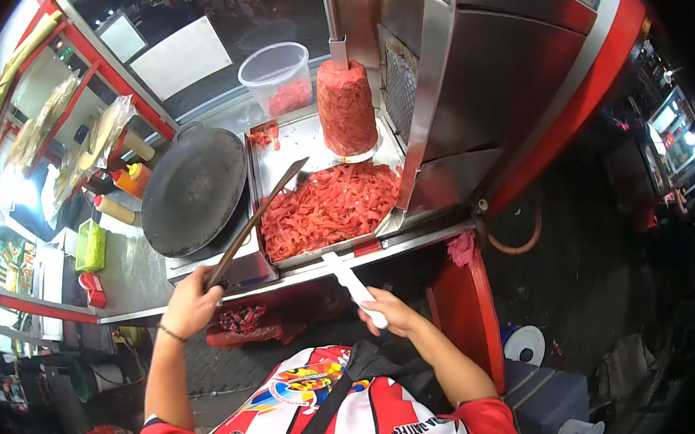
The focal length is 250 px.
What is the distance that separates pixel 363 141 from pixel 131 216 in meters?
0.92

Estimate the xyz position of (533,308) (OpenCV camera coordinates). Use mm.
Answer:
(1438, 665, 1435)

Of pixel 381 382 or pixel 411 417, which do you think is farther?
pixel 381 382

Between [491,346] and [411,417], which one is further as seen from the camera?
[491,346]

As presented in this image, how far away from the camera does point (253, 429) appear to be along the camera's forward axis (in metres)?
0.19

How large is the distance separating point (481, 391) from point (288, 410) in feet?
1.16

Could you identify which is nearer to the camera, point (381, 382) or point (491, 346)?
point (381, 382)

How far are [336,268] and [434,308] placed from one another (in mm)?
795

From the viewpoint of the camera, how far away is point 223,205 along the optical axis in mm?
480

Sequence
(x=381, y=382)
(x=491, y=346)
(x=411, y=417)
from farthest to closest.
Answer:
(x=491, y=346) → (x=381, y=382) → (x=411, y=417)

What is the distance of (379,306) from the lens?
459mm

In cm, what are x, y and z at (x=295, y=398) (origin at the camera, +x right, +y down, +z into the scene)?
(-7.1, 26.1, 28.7)

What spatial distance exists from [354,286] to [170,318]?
0.36m

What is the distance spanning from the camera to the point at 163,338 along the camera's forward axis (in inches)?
10.02

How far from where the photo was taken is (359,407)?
0.848 feet

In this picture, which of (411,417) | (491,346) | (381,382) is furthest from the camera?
(491,346)

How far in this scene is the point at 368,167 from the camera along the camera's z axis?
1.887ft

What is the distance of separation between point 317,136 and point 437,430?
2.213 feet

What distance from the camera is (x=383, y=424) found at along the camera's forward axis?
0.708 feet

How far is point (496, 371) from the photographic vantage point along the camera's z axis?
0.46 metres

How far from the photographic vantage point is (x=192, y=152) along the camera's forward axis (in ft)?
1.80

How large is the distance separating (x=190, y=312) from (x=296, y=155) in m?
0.47

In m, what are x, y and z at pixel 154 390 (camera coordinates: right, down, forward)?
(-0.296, 0.268, 0.231)
